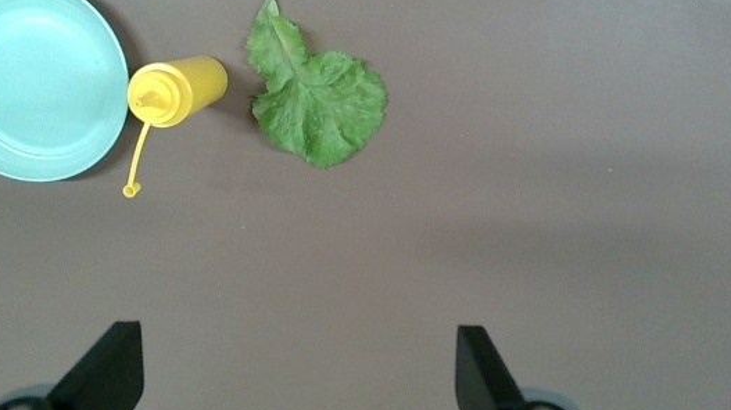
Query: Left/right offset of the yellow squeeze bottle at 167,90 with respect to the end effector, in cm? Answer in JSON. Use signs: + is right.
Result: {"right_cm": -10.9}
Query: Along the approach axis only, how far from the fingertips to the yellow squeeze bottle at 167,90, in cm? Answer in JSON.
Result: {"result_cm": 22.7}
